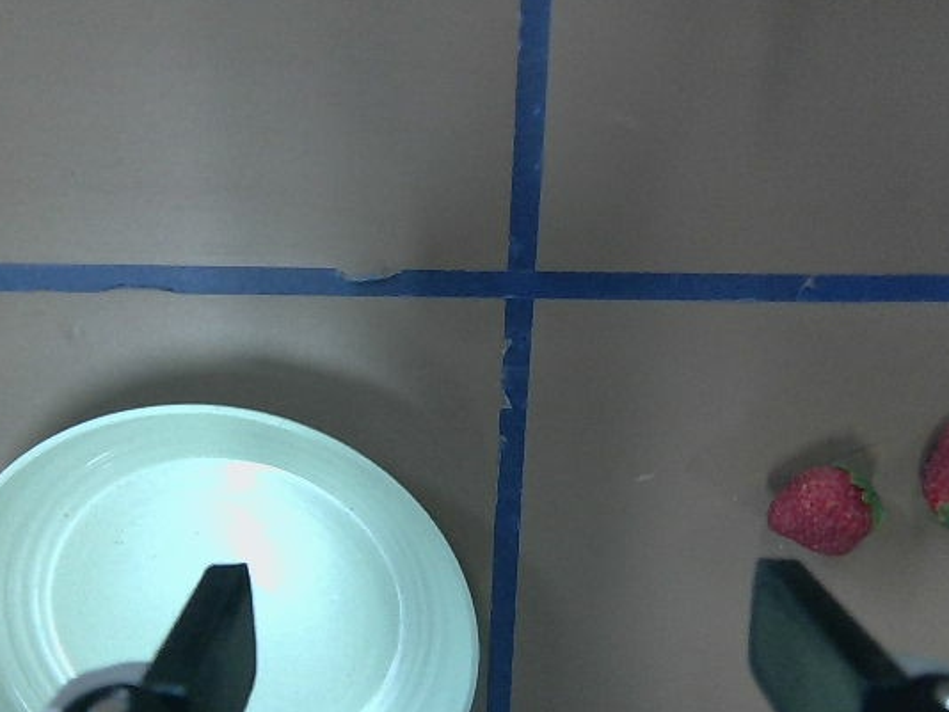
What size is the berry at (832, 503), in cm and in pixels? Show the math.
Physical size ≈ 3.0 cm
Edge pixels: (798, 542), (856, 477)
Size in pixels = √((856 − 798)² + (542 − 477)²) = 87 px
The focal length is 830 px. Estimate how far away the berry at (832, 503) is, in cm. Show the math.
Distance = focal length × physical size ÷ size in pixels = 830 × 3.0 ÷ 87 = 28.6 cm
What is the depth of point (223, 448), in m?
0.29
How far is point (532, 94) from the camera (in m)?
0.27
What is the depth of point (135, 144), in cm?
27.1
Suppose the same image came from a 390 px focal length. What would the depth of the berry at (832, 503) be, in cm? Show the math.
Distance = focal length × physical size ÷ size in pixels = 390 × 3.0 ÷ 87 = 13.4 cm
